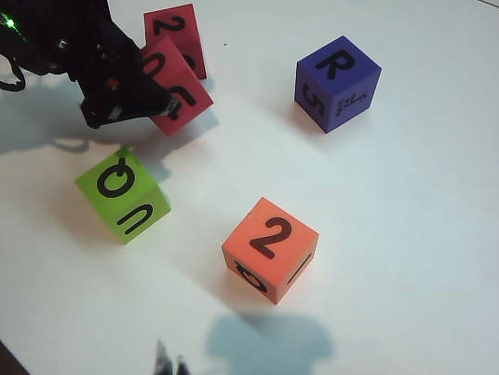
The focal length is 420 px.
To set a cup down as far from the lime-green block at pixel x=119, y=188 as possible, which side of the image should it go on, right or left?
Right.

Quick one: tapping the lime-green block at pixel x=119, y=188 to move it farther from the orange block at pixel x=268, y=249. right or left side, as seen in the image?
Right.

